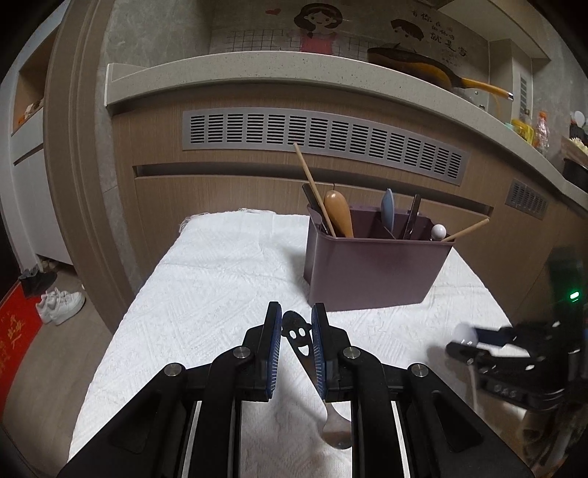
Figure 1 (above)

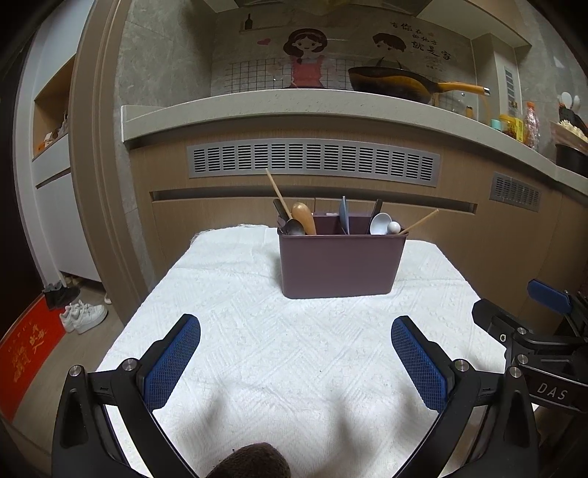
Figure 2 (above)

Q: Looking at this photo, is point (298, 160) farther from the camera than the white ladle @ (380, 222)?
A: yep
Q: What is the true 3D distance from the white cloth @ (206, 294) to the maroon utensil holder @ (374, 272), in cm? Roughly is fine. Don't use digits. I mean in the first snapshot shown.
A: twenty-one centimetres
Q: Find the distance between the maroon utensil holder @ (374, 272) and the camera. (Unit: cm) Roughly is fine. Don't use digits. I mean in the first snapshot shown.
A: twenty-four centimetres
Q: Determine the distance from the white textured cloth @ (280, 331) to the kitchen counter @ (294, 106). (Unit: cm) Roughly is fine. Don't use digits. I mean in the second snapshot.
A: forty-one centimetres
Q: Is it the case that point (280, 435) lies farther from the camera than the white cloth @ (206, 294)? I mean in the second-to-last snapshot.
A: nope
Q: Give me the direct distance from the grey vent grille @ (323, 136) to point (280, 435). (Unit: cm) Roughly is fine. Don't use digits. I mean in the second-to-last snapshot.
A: forty-three centimetres
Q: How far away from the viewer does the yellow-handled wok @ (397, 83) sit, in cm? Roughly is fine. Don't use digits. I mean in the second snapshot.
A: forty-nine centimetres
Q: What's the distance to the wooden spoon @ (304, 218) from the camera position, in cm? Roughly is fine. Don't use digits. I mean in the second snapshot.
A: thirty-five centimetres
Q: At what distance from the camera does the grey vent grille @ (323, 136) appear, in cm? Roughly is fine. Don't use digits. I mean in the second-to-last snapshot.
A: thirty-seven centimetres
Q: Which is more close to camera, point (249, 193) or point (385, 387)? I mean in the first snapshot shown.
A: point (385, 387)
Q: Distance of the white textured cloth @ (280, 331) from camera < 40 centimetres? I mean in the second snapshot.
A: yep
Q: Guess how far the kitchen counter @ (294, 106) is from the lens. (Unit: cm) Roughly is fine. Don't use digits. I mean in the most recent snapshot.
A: thirty-nine centimetres
